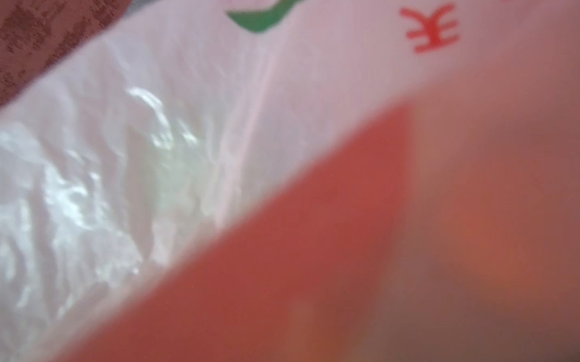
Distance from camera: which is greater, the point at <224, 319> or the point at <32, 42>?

the point at <32, 42>

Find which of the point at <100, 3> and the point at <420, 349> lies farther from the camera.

the point at <100, 3>

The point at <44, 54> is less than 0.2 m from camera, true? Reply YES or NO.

NO

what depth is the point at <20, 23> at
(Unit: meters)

0.291 m

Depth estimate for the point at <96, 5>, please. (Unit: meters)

0.329 m

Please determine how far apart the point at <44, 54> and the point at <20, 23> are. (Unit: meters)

0.030 m

